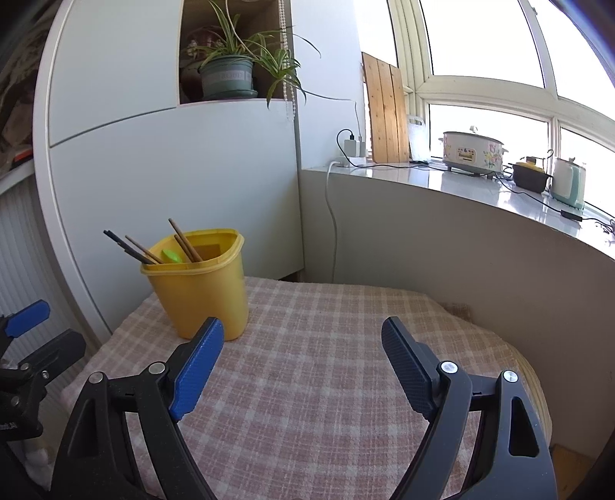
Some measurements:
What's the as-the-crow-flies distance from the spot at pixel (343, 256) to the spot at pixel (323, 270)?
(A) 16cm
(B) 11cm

B

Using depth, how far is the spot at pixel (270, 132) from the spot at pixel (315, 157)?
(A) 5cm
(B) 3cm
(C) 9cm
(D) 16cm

D

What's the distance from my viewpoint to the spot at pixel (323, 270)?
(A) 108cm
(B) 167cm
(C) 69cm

C

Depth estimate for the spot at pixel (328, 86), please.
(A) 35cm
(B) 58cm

B

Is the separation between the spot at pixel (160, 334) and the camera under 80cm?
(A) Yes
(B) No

A

